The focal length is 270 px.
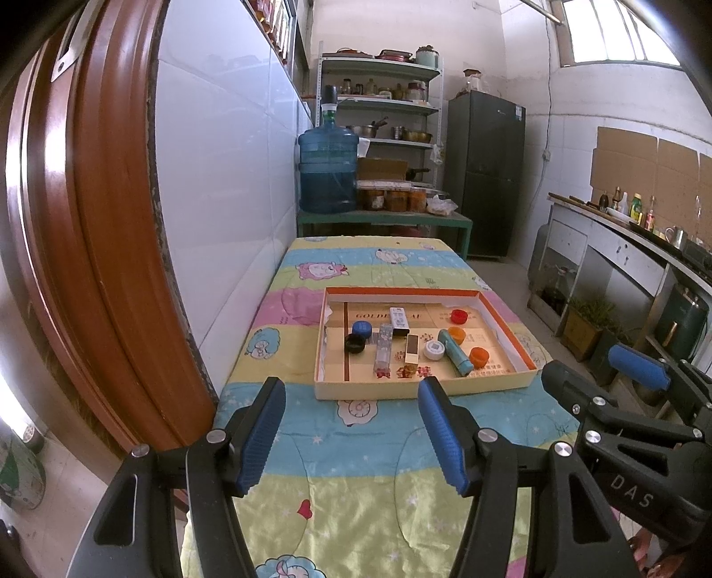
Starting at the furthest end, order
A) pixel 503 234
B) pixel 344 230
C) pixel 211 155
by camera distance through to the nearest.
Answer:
pixel 503 234 > pixel 344 230 > pixel 211 155

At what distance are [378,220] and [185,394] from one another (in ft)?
3.492

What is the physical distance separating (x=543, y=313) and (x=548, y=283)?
194 millimetres

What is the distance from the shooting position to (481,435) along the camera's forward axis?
71 mm

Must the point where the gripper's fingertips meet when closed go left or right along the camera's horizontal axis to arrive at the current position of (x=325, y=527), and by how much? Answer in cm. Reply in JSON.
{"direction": "left", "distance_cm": 2.4}

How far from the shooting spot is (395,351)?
1.252 ft

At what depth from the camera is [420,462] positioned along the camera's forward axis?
0.785ft

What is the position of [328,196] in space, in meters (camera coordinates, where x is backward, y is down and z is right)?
(-1.114, -0.496, -0.107)

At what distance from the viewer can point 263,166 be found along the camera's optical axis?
0.511m

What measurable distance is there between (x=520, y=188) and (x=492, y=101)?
870 mm

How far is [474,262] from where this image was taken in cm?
214.2

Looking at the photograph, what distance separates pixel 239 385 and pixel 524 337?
18.30 inches

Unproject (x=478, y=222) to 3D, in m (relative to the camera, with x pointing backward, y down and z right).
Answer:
(-2.047, -0.747, 1.057)

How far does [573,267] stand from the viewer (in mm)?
1165

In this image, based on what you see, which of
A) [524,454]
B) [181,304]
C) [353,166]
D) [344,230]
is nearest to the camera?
[524,454]

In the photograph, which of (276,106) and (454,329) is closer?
(454,329)

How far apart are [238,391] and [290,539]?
7.61 inches

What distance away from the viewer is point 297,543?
165 millimetres

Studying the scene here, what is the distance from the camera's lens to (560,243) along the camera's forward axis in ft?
3.840

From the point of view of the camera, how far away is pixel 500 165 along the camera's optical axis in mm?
1772

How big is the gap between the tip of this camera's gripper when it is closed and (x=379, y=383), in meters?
0.172

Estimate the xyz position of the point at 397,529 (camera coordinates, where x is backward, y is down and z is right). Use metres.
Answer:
(-0.180, 0.191, 0.039)

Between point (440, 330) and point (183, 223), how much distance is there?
36.1cm

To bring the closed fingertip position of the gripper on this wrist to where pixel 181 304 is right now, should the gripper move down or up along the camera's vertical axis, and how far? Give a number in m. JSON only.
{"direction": "up", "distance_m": 0.041}

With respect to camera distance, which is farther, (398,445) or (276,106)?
(276,106)

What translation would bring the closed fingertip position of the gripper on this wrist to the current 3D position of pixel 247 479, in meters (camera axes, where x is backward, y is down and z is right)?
(0.067, 0.014, -0.030)

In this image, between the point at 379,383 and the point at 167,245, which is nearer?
the point at 167,245
